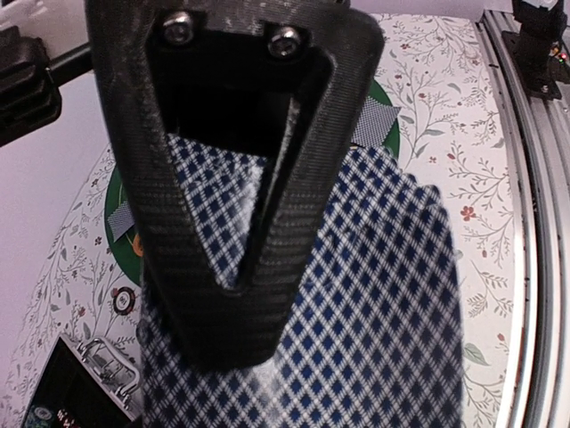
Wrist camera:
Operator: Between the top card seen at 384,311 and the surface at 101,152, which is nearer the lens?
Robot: The top card seen at 384,311
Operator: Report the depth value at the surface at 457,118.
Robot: 35.4 centimetres
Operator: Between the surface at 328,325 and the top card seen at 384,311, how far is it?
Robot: 1.3 centimetres
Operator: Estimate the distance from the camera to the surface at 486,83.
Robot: 37.1 centimetres
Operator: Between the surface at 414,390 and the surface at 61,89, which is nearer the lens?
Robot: The surface at 414,390
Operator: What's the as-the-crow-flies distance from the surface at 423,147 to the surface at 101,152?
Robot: 59.1 centimetres
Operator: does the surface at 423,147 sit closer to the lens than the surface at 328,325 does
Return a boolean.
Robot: False
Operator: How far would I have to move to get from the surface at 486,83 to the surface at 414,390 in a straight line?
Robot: 48.9 centimetres
